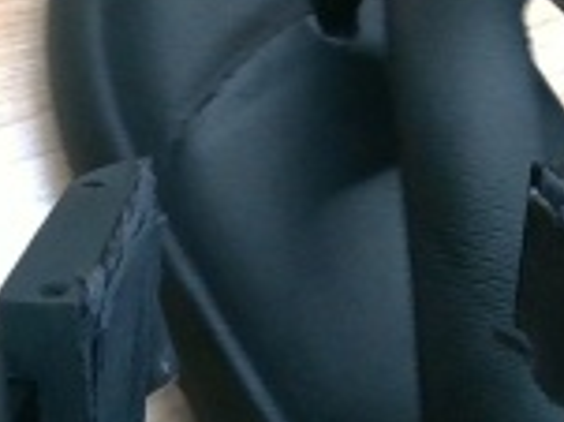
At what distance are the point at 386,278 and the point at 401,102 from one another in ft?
0.134

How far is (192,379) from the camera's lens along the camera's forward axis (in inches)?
5.77

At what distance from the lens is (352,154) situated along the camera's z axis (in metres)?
0.175

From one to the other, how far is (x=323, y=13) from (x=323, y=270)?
0.063 m

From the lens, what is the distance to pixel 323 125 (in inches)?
6.92

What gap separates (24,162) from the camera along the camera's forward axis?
16.6 cm

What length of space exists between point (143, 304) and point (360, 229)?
7.9 centimetres

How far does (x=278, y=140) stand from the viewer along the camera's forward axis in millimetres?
170

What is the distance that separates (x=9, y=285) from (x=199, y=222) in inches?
3.09

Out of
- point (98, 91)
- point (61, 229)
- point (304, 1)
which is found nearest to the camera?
point (61, 229)

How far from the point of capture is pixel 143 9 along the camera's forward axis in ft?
0.551

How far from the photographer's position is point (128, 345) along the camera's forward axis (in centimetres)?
8.9

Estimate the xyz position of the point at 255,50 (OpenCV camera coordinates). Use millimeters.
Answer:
(-6, -35, 177)

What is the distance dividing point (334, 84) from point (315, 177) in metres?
0.025

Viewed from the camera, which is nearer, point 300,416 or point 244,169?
point 300,416

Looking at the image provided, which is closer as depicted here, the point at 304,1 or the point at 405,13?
the point at 405,13

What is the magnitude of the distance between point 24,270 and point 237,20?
113 mm

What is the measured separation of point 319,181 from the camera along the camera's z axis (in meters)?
0.169

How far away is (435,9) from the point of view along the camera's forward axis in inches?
5.62

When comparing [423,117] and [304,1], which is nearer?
[423,117]

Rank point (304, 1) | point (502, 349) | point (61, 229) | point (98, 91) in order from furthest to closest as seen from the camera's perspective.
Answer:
point (304, 1) > point (98, 91) > point (502, 349) > point (61, 229)

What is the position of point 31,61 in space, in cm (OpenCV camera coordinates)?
(-5.5, -3.3, 17.6)

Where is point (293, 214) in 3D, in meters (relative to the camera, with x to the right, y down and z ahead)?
(0.002, 0.001, 0.163)
